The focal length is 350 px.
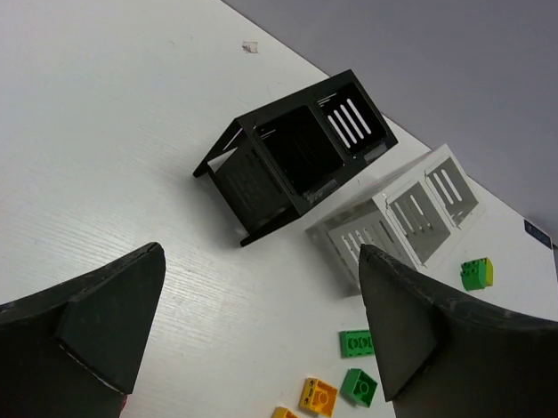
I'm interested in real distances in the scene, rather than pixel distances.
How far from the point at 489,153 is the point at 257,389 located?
600 millimetres

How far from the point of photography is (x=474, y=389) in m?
0.066

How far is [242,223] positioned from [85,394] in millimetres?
340

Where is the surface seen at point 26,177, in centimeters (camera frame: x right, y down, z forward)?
(-24.2, -3.0, 32.7)

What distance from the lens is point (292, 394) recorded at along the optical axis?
393 mm

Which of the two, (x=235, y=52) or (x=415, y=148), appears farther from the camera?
(x=415, y=148)

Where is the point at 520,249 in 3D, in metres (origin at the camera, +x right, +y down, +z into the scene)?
(0.517, 0.087, 0.749)

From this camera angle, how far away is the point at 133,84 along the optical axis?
1.361 ft

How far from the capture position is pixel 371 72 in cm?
58.3

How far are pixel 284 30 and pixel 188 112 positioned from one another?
0.234 m

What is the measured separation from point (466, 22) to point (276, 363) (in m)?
0.513

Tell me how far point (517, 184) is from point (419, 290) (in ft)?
2.566

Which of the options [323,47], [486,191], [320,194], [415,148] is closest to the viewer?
[320,194]

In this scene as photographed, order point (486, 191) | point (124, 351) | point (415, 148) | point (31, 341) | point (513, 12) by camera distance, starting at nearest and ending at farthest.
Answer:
point (31, 341)
point (124, 351)
point (513, 12)
point (415, 148)
point (486, 191)

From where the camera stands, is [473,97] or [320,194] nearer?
[320,194]

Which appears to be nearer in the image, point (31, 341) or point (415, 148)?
point (31, 341)

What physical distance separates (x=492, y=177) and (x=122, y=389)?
796 millimetres

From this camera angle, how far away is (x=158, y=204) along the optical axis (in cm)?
38.5

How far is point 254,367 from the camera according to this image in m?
0.381

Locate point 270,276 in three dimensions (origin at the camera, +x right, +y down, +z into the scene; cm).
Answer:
(-1.0, 8.2, 42.7)

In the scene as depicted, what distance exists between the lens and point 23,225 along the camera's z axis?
315 millimetres

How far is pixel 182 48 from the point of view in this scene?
0.468 m

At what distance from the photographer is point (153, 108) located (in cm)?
41.8
